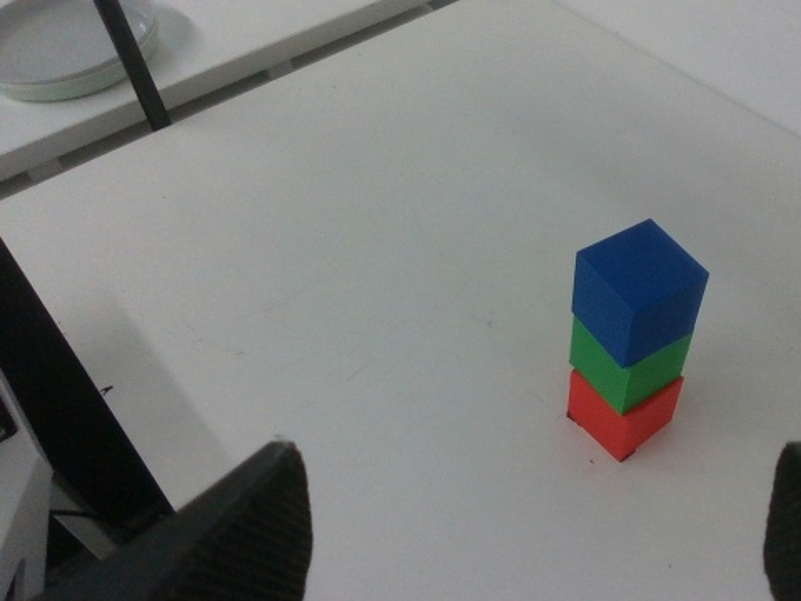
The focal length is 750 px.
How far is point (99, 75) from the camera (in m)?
0.724
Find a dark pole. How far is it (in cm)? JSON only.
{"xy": [125, 50], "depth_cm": 64.1}
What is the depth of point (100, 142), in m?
0.734
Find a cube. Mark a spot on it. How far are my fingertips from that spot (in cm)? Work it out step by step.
Where the fingertips would meet: pixel (534, 507), depth ≈ 11.9 cm
Cube: pixel (638, 276), depth ≈ 38.0 cm
Ahead = object depth − fingertip depth = 38.0 − 11.9 = 26.1 cm
Right of the fingertips ≈ 6.8 cm
Down from the fingertips ≈ -4.6 cm
Straight-line distance = √(ahead² + right² + down²) = √(26.1² + 6.8² + (-4.6)²) = 27.4 cm
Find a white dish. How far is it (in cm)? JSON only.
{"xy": [40, 55], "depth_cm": 76.1}
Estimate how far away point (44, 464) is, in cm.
44.6
